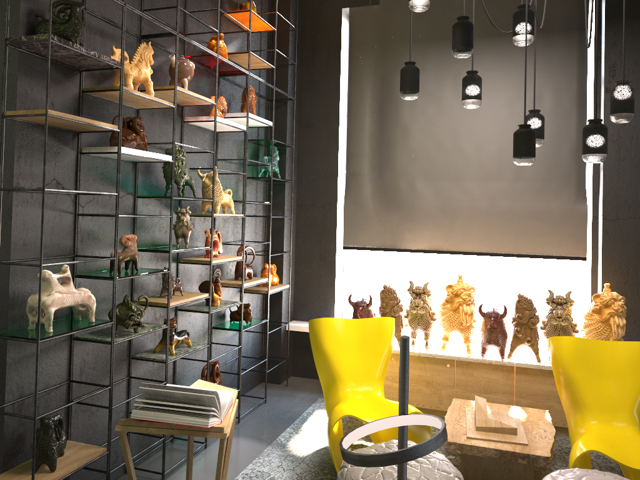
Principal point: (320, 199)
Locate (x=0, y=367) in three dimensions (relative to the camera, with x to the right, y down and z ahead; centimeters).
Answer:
(-151, 79, 261)

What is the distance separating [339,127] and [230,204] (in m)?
1.73

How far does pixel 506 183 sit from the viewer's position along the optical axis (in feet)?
16.3

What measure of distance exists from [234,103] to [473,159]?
221 centimetres

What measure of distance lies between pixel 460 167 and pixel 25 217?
3664 millimetres

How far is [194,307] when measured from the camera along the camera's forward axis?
13.1 feet

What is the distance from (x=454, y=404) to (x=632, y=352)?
122 cm

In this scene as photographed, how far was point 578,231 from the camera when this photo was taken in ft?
15.6

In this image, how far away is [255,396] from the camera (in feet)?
16.2

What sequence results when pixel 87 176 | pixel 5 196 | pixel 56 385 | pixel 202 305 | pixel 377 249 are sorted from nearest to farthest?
pixel 5 196
pixel 56 385
pixel 87 176
pixel 202 305
pixel 377 249

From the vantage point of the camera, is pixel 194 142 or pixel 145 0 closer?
pixel 145 0

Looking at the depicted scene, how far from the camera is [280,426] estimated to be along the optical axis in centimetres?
426

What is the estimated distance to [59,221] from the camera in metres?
2.89

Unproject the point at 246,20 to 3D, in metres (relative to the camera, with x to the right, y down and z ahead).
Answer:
(-0.62, -1.50, 4.63)

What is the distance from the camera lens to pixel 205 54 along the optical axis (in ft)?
13.7

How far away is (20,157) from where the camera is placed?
2.66m

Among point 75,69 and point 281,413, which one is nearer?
point 75,69

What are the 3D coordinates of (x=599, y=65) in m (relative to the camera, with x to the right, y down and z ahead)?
(2.40, -1.16, 4.75)

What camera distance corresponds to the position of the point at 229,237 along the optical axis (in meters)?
4.66

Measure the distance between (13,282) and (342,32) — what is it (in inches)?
155

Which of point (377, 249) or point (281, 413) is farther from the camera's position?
point (377, 249)

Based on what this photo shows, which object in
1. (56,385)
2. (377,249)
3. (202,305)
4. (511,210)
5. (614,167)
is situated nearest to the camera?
(56,385)

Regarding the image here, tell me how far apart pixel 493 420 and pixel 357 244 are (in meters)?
2.27
